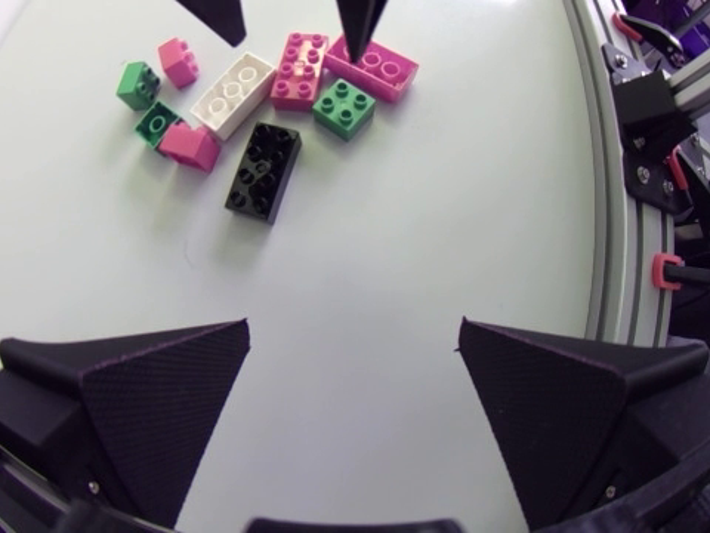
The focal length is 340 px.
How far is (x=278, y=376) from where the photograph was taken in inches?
8.49

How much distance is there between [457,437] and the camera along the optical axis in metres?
0.217

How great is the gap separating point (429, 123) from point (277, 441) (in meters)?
0.256

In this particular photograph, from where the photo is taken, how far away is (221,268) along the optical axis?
0.218 m

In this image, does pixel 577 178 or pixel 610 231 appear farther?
pixel 577 178

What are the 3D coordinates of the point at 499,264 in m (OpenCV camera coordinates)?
(0.103, 0.000, 0.225)

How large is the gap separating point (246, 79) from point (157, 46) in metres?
0.126

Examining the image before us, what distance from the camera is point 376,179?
22.5 centimetres

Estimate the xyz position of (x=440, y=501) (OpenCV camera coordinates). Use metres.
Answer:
(0.067, 0.188, 0.214)

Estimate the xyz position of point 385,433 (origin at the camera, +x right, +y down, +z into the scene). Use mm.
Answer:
(21, 117, 216)

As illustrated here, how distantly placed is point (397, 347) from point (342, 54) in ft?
0.691

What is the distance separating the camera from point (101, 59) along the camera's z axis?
0.222 meters

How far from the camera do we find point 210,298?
0.710ft

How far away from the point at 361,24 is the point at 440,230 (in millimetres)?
149

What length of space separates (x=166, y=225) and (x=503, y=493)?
34.3 centimetres

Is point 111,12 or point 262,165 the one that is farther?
point 111,12

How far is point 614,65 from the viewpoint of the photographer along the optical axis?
7.59 inches

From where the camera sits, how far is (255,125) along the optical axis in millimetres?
204

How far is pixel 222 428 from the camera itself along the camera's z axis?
211 mm

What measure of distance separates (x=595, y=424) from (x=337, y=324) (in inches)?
7.21

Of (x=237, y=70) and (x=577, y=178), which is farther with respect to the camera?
(x=577, y=178)
